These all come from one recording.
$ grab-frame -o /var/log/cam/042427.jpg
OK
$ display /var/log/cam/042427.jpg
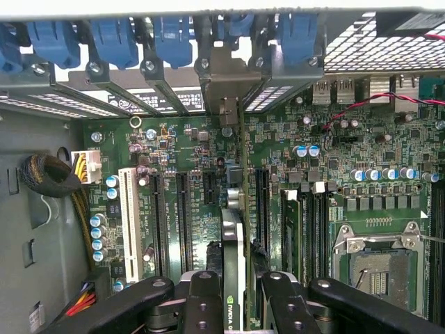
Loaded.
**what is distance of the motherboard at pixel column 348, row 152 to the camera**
216 mm

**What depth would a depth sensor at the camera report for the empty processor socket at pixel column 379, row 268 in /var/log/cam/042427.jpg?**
223 mm

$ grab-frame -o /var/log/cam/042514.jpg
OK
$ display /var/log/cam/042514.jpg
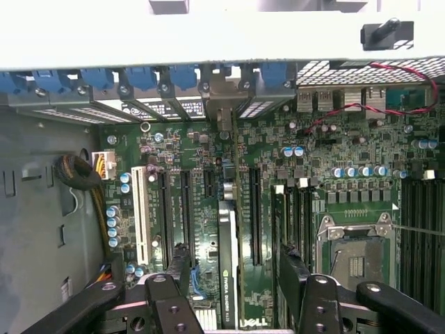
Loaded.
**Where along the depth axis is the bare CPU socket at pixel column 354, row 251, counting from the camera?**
257 mm

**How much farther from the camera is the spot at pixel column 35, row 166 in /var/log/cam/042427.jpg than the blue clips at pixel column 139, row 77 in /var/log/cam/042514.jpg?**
26 mm

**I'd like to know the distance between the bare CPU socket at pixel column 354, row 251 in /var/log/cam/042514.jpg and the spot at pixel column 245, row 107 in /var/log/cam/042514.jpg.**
181 mm

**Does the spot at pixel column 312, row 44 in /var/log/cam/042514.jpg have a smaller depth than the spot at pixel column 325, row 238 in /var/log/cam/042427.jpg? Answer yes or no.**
Yes

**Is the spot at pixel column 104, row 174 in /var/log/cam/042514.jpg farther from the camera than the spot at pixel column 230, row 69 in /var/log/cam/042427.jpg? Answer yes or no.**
Yes

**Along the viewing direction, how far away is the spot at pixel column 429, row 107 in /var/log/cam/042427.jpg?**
216 mm

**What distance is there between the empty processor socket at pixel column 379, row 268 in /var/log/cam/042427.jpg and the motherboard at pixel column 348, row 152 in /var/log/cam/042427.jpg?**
99 mm

